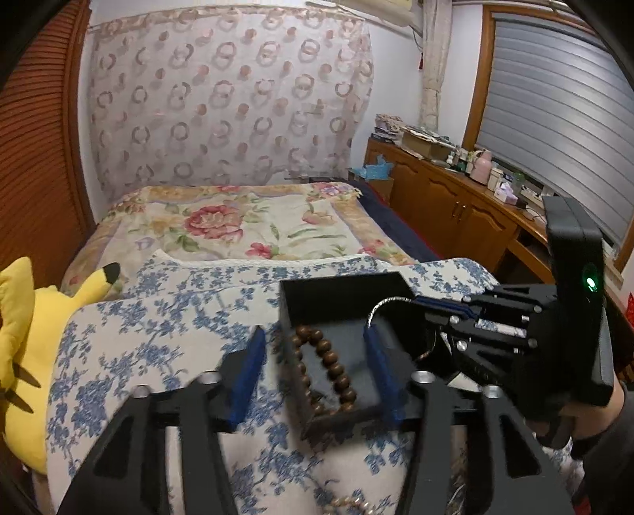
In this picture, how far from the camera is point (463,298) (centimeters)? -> I'd estimate 17.1 centimetres.
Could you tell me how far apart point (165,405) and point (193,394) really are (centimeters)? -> Around 1.3 centimetres, point to point.
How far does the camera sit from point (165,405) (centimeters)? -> Maybe 6.2 centimetres.
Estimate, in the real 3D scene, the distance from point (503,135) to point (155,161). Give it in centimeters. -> 264.3 centimetres or so.
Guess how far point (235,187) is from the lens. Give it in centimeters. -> Around 120.0 centimetres.
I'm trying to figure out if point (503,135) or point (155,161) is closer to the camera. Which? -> Closer: point (503,135)
